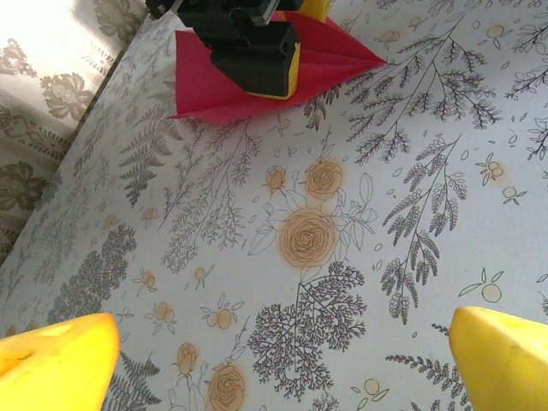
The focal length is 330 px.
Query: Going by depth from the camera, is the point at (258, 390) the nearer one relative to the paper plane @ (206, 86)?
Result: Yes.
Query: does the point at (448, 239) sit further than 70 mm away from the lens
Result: Yes.
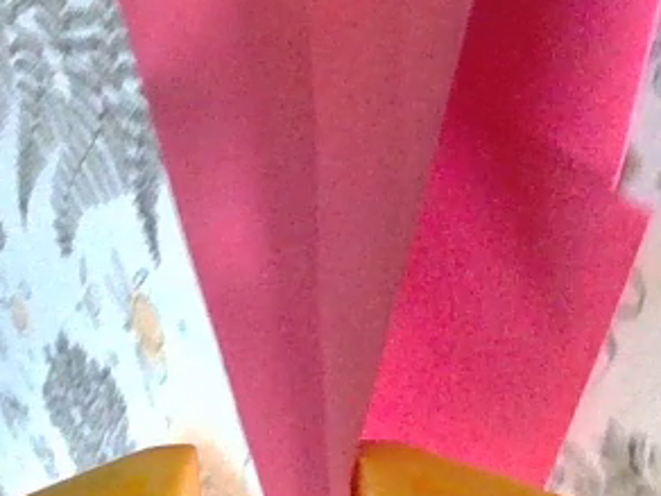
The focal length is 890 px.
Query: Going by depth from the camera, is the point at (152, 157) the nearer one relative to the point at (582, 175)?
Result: No.
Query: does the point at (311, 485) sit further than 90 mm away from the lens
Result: Yes.
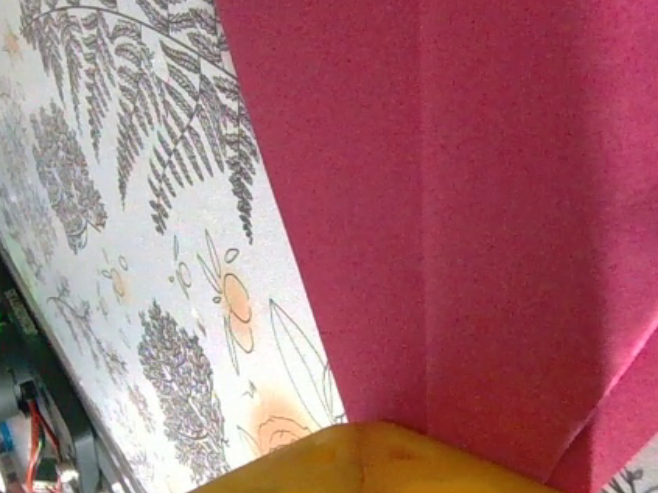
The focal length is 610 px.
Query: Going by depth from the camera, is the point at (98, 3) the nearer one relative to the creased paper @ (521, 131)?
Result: No.
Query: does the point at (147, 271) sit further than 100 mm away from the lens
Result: Yes.
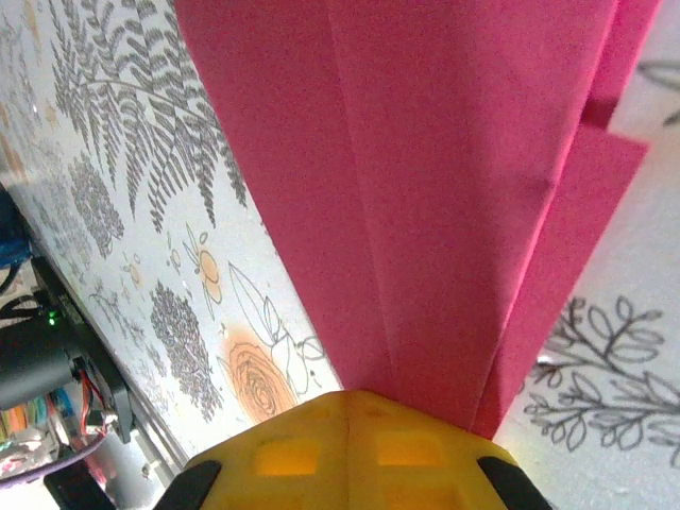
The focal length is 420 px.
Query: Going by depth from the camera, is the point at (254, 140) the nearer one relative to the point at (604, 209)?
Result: No.
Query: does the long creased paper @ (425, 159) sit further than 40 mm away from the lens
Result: Yes.
